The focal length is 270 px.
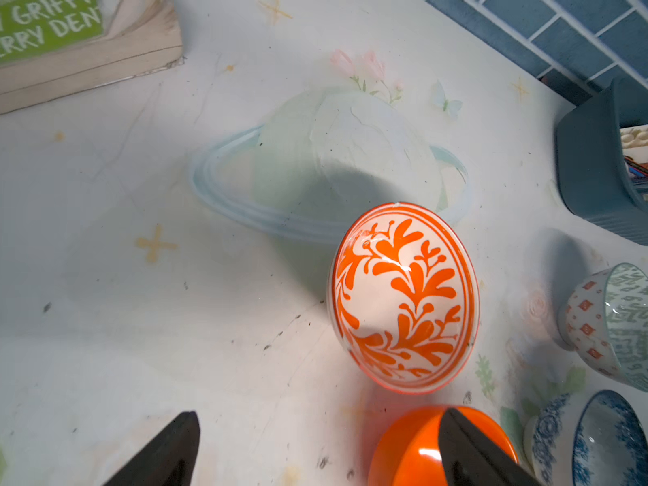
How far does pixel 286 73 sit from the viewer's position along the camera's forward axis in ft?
0.809

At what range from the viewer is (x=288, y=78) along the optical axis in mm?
246

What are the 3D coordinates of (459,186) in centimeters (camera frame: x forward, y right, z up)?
(30.2, 14.7, 5.6)

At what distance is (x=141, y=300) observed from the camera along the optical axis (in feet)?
0.546

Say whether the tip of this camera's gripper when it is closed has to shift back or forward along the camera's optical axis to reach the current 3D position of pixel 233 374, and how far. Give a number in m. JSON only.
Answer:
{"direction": "forward", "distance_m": 0.085}

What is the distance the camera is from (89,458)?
0.140m

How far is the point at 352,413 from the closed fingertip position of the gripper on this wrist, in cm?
13.1

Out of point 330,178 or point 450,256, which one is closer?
point 450,256

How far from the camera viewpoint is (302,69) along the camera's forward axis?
0.254m

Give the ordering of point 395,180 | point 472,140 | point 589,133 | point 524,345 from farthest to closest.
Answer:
point 589,133
point 472,140
point 524,345
point 395,180

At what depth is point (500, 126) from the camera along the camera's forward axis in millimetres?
359

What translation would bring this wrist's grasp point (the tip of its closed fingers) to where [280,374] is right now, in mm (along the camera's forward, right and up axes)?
(96, -29, -32)

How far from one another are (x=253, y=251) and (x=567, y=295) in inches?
15.00

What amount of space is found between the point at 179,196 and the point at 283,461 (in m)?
0.185

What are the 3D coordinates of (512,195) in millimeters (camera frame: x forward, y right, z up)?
(337, 228, 53)

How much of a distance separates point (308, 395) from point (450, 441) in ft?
0.421

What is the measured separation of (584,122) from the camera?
37.3 centimetres

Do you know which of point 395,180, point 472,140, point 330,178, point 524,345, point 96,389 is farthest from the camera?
point 472,140

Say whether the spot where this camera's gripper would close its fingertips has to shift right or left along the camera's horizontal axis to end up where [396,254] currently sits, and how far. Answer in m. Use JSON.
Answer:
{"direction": "right", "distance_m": 0.060}

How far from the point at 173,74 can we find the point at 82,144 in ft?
0.257

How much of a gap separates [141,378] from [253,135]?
17.7cm

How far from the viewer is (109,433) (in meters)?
0.146

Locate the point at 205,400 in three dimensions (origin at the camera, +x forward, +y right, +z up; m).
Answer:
(0.168, -0.076, -0.095)

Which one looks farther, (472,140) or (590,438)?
(472,140)

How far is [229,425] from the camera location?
0.169 m

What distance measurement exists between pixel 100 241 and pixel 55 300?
0.124 feet
